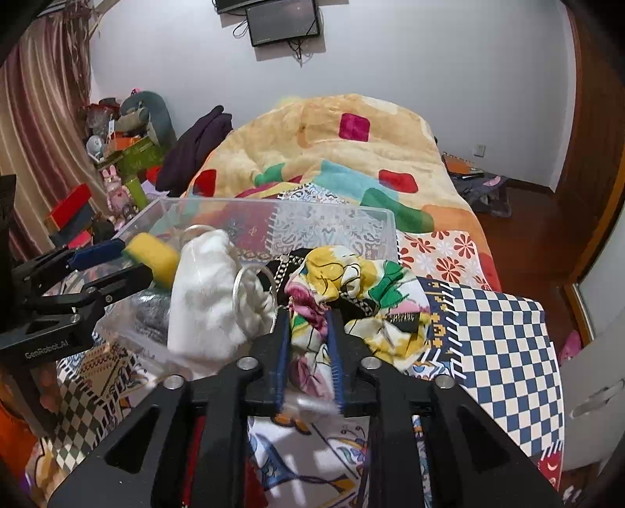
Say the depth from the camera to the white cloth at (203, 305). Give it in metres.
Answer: That's 0.094 m.
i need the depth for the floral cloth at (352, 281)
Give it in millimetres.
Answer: 121 mm.
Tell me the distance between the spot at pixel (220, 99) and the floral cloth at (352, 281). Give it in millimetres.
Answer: approx 1701 mm
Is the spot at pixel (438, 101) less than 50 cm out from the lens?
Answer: no
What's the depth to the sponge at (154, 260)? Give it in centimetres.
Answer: Roughly 17.0 cm.
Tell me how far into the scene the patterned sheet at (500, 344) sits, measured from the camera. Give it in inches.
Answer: 6.2 in or so.
